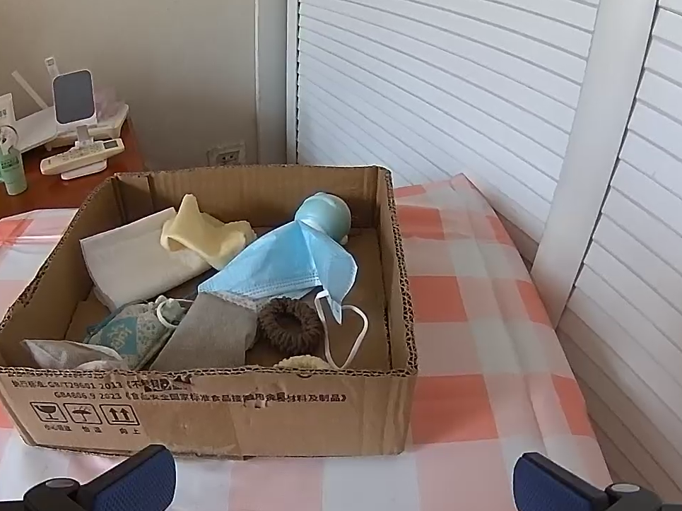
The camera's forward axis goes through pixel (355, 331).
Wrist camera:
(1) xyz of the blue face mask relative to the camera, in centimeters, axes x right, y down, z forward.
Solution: (-3.9, -5.4, 39.1)
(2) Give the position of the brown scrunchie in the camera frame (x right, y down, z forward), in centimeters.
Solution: (-3.8, -0.4, 35.8)
